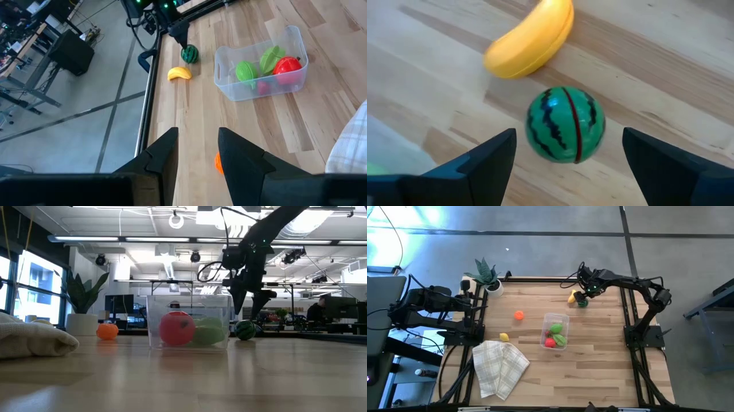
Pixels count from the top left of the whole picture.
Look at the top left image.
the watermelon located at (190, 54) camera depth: 0.610 meters
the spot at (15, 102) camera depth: 3.148 meters
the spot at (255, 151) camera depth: 0.075 meters
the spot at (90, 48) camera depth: 3.378 meters
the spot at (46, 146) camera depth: 2.590 meters
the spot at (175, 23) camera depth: 0.542 meters
